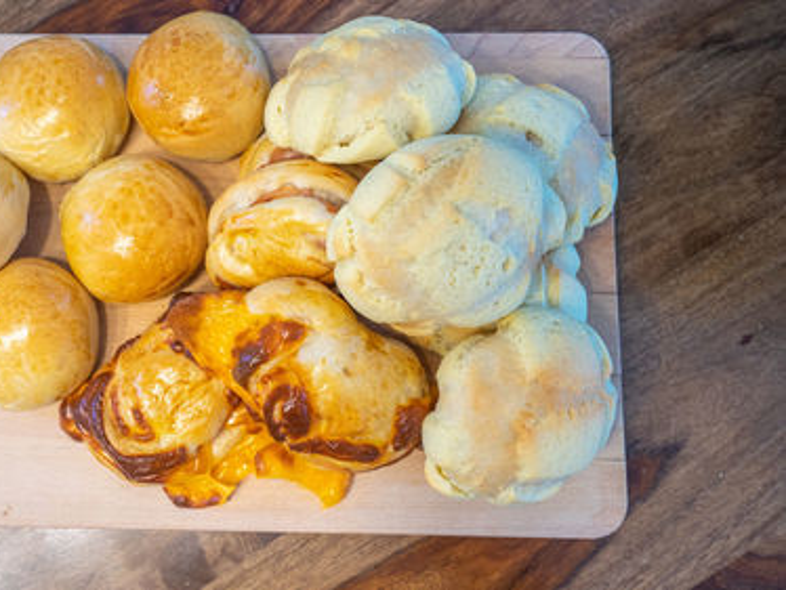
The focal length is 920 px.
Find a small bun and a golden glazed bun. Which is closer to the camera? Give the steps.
Small bun: at (444, 234), depth ≈ 38.9 cm
Golden glazed bun: at (309, 370), depth ≈ 43.2 cm
Compare the depths: 38.9 < 43.2
Closer to the camera: small bun
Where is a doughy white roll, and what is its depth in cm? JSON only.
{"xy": [368, 91], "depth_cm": 42.9}
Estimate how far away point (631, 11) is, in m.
0.56
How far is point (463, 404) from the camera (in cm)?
41.9
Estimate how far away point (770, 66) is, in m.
0.56
